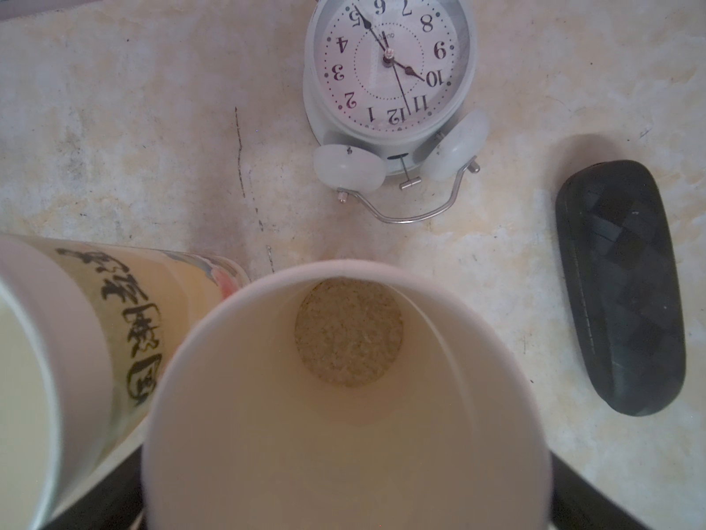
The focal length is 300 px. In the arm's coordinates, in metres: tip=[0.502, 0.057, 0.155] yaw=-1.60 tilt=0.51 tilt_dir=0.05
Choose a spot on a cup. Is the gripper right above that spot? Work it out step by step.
Cup: at (47, 326)
Where the gripper would land: (342, 353)
Gap right in the picture ≈ -0.065 m
Gap up in the picture ≈ 0.034 m
Picture right, in the arm's axes = (cos(yaw), sin(yaw)) = (cos(-1.60), sin(-1.60)) = (-0.029, -1.000)
Picture up, in the arm's axes = (-sin(yaw), cos(yaw)) = (1.000, -0.029)
Move = gap right * picture right + gap up * picture up = -0.065 * (-0.029, -1.000) + 0.034 * (1.000, -0.029) = (0.036, 0.064) m
Goal = tip + move = (0.502, 0.057) + (0.036, 0.064) = (0.538, 0.121) m
Distance to move = sqrt(0.036^2 + 0.064^2) = 0.073 m
Lined up (within 0.02 m)? 0.073 >= 0.02, so no
